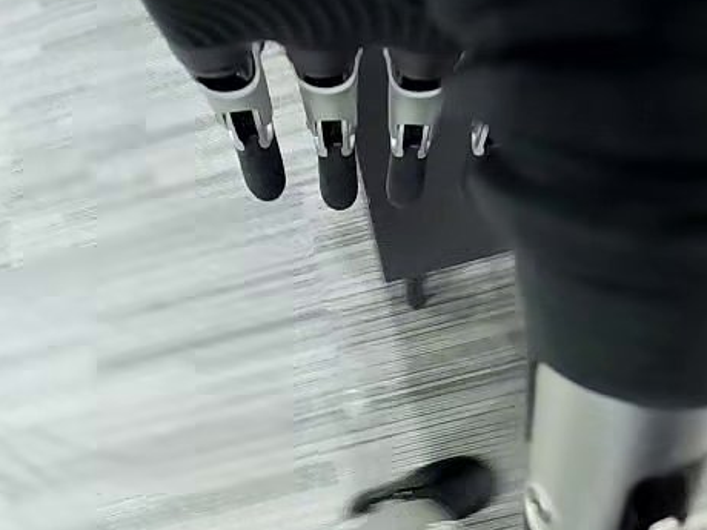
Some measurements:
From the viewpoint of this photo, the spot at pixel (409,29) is 6.6 cm away.
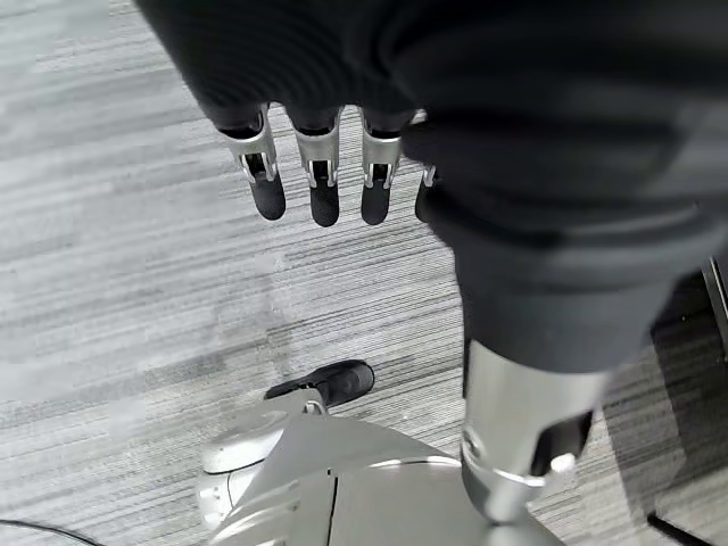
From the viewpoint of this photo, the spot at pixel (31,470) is 50.9 cm away.
